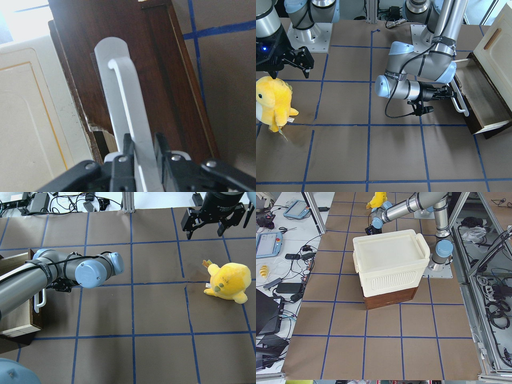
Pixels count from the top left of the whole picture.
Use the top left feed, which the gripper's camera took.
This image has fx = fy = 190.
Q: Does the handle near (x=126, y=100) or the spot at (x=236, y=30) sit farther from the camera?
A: The spot at (x=236, y=30)
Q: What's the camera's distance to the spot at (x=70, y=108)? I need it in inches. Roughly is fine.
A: Around 11 in
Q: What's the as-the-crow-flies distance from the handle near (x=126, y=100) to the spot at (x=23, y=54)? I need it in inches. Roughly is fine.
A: Around 8 in
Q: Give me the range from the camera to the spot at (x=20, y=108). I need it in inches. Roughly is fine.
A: Around 10 in
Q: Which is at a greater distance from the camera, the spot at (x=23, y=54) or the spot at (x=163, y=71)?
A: The spot at (x=163, y=71)
